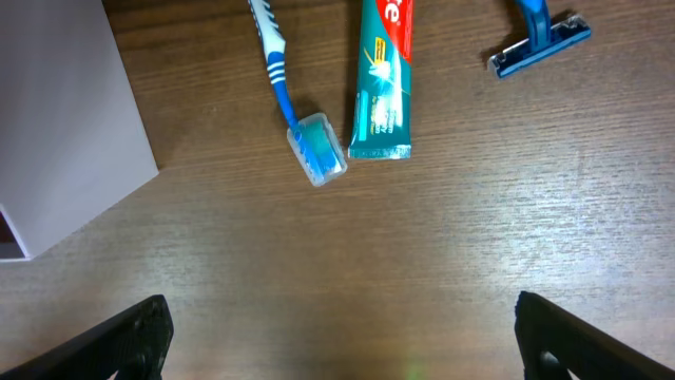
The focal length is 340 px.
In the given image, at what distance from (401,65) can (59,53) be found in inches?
6.12

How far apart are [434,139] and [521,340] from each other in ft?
0.405

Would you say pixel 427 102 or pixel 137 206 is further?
pixel 137 206

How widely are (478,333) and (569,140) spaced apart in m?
0.146

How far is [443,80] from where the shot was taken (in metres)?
0.177

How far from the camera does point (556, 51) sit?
15.7cm

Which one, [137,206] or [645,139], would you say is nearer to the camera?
[645,139]

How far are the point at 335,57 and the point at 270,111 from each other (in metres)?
0.047

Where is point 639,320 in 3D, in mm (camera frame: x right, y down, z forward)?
(203, 88, 226)

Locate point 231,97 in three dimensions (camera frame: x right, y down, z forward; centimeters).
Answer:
(-5.8, -5.2, 19.4)

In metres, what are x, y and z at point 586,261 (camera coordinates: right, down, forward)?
(0.158, 0.045, 0.212)

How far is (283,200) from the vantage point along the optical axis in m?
0.218

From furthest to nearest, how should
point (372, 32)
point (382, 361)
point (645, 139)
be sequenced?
point (382, 361), point (645, 139), point (372, 32)

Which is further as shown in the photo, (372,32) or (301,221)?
(301,221)

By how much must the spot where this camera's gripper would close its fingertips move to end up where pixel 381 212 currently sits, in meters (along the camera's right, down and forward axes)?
(0.029, -0.020, 0.119)

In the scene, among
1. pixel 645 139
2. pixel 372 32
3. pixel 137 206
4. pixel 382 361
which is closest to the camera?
pixel 372 32

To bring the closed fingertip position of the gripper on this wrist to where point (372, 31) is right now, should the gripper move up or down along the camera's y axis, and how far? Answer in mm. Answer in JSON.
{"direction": "up", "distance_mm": 107}

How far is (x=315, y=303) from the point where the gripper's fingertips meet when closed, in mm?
164

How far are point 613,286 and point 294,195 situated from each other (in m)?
0.212

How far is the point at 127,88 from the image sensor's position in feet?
0.637

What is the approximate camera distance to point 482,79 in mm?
175

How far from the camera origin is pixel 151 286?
0.863 ft

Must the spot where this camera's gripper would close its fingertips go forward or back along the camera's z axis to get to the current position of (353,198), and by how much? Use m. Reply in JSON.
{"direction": "forward", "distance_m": 0.117}

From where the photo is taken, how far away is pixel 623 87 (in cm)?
16.9

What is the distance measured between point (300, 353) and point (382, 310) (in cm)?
8.2

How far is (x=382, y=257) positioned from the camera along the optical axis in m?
0.227

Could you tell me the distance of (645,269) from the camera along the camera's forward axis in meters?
0.210
